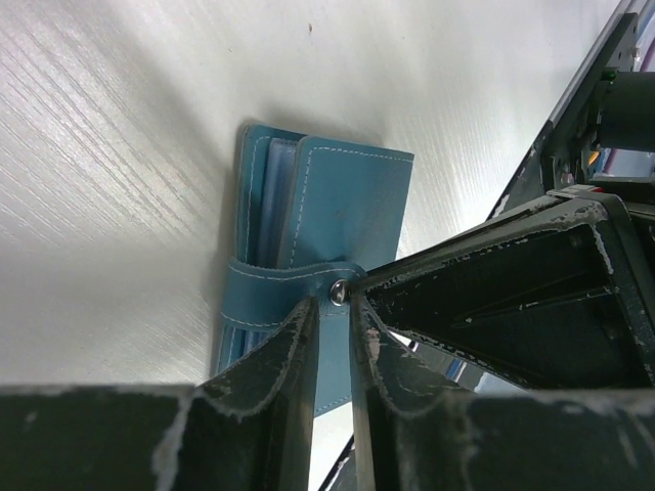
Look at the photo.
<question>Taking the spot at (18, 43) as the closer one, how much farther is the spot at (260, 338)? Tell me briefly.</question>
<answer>56 millimeters.</answer>
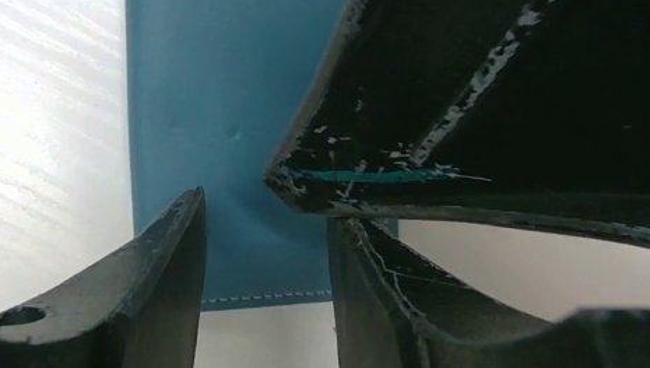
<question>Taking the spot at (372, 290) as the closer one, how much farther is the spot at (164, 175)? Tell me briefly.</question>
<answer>64 millimeters.</answer>
